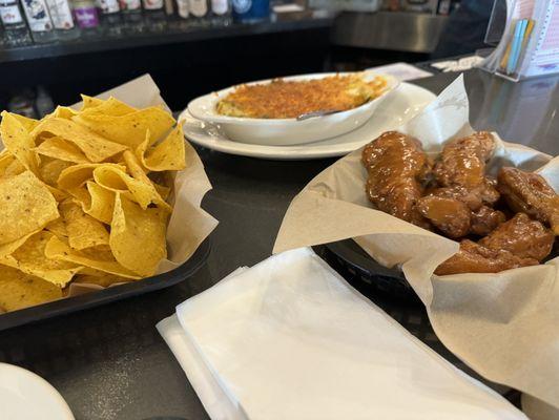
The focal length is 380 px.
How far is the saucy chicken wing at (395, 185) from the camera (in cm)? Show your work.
Endpoints: (398, 131), (398, 218)
Actual span ≈ 6.2 cm
Span in pixels = 218 − 131 = 87 px
Distance = focal length × actual span / span in pixels = 380 × 6.2 / 87 = 27.1 cm
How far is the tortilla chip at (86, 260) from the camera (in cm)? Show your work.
Endpoints: (46, 242), (138, 280)
Actual span ≈ 6.1 cm
Span in pixels = √((138 − 46)² + (280 − 242)²) = 100 px
Distance = focal length × actual span / span in pixels = 380 × 6.1 / 100 = 23.2 cm
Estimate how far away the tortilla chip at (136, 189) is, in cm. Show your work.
Endpoints: (95, 168), (169, 207)
Actual span ≈ 5.6 cm
Span in pixels = √((169 − 95)² + (207 − 168)²) = 84 px
Distance = focal length × actual span / span in pixels = 380 × 5.6 / 84 = 25.3 cm
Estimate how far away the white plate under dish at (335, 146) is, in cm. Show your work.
Endpoints: (183, 129), (435, 96)
Actual span ≈ 26.6 cm
Span in pixels = √((435 − 183)² + (129 − 96)²) = 254 px
Distance = focal length × actual span / span in pixels = 380 × 26.6 / 254 = 39.8 cm
